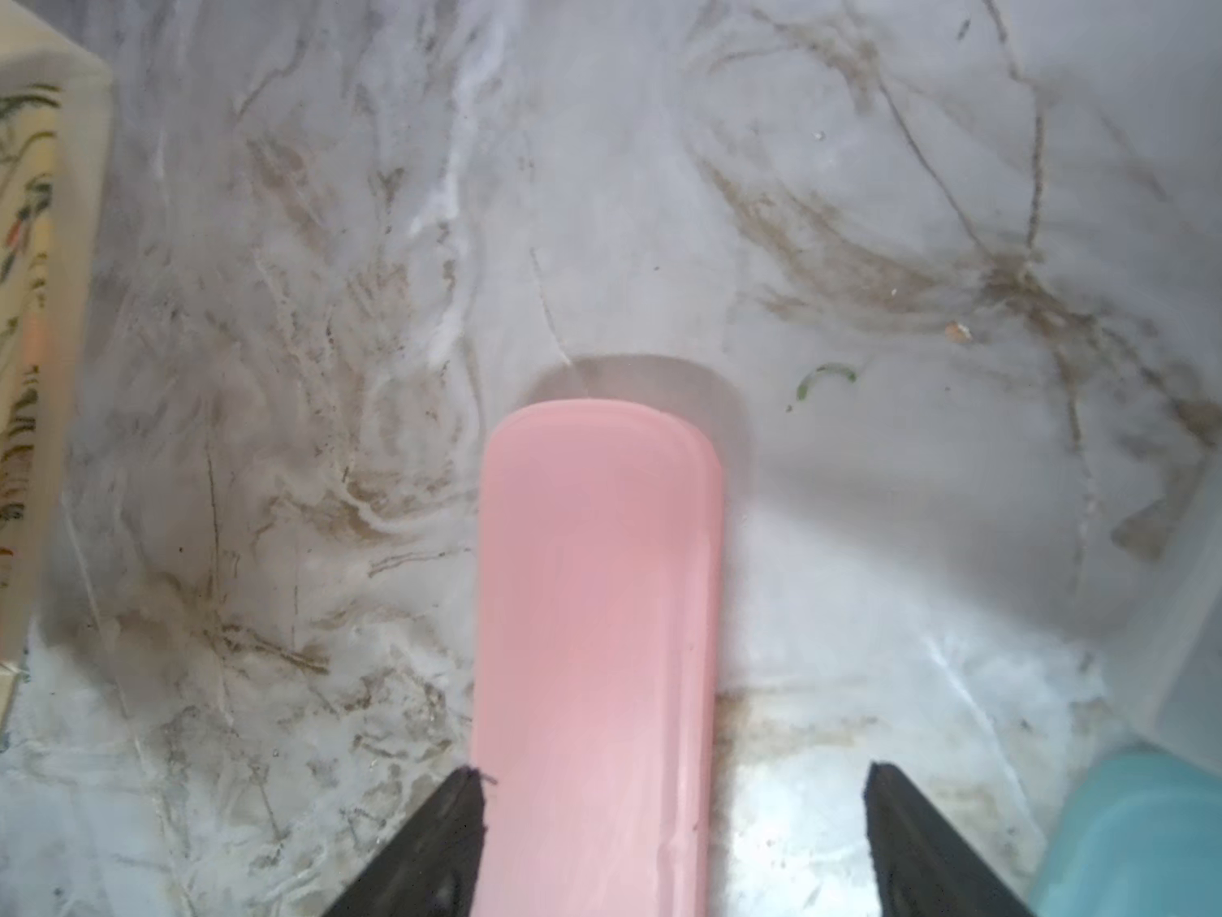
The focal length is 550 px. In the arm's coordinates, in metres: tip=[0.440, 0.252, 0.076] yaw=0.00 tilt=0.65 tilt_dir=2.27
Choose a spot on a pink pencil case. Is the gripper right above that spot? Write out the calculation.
Pink pencil case: pixel (597, 591)
Going straight down, the gripper lands at: (771, 693)
Error right in the image: about -0.046 m
Error up in the image: about 0.024 m
Image right, in the arm's axes = (cos(yaw), sin(yaw)) = (cos(0.00), sin(0.00)) = (1.000, 0.000)
Image up, in the arm's axes = (-sin(yaw), cos(yaw)) = (0.000, 1.000)
Move = error right * image right + error up * image up = -0.046 * (1.000, 0.000) + 0.024 * (0.000, 1.000) = (-0.046, 0.024) m
Target = tip + move = (0.440, 0.252) + (-0.046, 0.024) = (0.394, 0.276) m
Length of the move = sqrt((-0.046)^2 + 0.024^2) = 0.052 m
Lined up (within 0.02 m)? 0.052 >= 0.02, so no
